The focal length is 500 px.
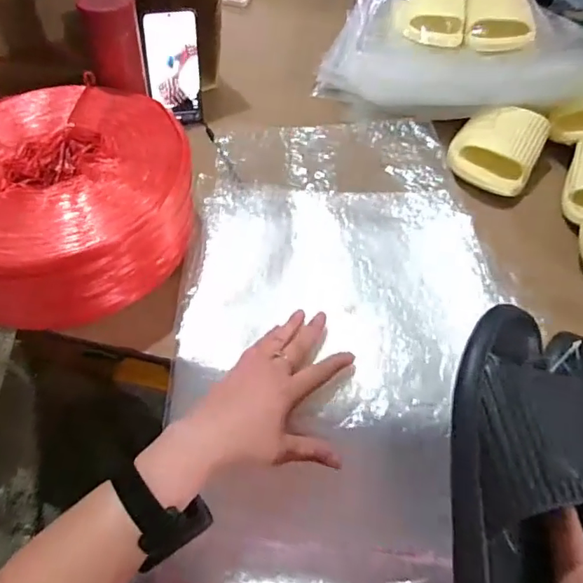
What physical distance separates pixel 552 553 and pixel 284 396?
0.210 metres

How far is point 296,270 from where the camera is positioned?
0.572 metres

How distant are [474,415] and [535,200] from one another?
48.2 cm

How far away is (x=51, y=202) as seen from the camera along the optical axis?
45.8 cm

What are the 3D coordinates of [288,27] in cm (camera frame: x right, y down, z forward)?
(-0.4, -51.8, 91.4)

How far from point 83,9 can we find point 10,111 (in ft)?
0.480

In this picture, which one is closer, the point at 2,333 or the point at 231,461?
the point at 231,461

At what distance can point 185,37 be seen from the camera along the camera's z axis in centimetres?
64.4

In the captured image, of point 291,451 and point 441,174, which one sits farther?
point 441,174

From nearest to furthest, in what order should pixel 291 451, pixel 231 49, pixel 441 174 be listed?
1. pixel 291 451
2. pixel 441 174
3. pixel 231 49

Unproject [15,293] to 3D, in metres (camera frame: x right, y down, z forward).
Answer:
(-0.298, 0.002, 0.505)

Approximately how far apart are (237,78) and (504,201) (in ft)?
1.465

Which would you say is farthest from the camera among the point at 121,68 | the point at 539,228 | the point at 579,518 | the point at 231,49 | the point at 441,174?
the point at 231,49

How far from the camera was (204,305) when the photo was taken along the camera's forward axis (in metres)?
0.545

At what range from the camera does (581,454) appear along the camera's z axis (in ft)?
1.338

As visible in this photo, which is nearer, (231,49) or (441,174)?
(441,174)

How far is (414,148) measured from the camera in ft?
2.186

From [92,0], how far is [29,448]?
0.523 metres

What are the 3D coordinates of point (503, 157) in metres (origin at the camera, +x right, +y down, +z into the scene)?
(0.288, -0.190, 0.709)

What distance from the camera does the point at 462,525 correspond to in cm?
36.3

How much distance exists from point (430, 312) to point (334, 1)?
2.587 feet

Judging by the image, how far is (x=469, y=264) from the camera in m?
0.593

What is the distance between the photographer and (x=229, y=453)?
436 millimetres
